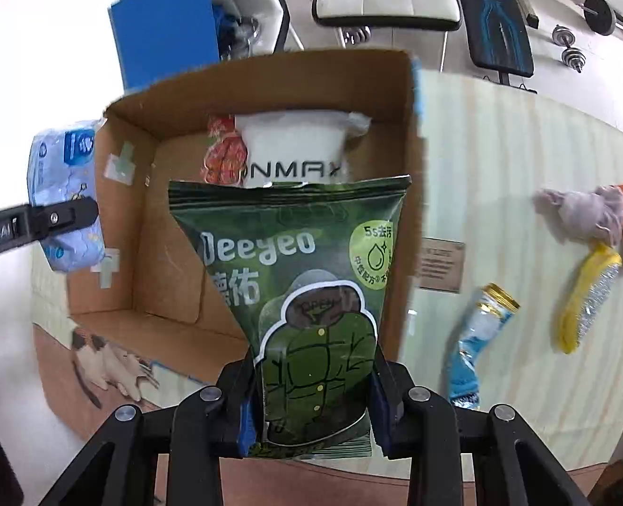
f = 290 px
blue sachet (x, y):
(477, 340)
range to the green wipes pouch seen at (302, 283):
79 millimetres
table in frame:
YES
